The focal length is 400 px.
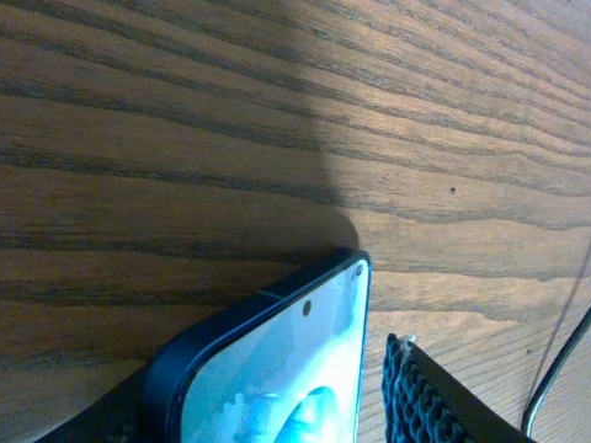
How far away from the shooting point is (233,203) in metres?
0.10

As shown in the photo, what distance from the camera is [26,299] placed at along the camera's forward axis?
7.5cm

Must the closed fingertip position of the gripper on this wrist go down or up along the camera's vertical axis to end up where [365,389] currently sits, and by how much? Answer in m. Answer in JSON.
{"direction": "down", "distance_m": 0.024}

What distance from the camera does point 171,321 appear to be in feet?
0.30

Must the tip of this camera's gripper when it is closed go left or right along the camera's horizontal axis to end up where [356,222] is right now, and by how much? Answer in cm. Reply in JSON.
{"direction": "right", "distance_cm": 1.9}

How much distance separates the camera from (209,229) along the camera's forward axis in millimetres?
93

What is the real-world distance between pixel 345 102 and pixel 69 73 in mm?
65

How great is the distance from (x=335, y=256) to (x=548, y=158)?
0.404 feet

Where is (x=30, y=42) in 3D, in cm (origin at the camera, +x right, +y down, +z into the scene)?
(-4.5, -3.0, 6.7)

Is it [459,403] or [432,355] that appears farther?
[432,355]

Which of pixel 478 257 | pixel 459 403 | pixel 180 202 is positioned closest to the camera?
pixel 459 403

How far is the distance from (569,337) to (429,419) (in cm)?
19.9

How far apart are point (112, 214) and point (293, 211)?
0.04 m

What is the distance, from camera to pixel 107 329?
0.08 metres

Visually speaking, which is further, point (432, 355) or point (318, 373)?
point (432, 355)

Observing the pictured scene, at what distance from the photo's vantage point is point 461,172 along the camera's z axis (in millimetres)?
142

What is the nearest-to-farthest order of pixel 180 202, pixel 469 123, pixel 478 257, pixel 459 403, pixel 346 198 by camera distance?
pixel 459 403
pixel 180 202
pixel 346 198
pixel 469 123
pixel 478 257

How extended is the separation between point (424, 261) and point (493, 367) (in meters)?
0.09

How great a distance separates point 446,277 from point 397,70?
0.08 metres

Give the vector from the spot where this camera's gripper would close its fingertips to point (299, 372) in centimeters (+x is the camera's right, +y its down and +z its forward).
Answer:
(0.2, 0.2, 0.0)

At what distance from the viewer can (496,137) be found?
0.15 m

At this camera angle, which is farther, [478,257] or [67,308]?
[478,257]

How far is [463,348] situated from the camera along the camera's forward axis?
16.9 centimetres

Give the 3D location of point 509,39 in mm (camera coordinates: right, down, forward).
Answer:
(76, -65, 142)

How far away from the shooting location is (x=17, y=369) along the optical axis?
76 millimetres

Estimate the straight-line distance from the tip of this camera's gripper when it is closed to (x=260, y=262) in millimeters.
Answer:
26

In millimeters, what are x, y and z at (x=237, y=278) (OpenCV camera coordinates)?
(-15, 14, 100)
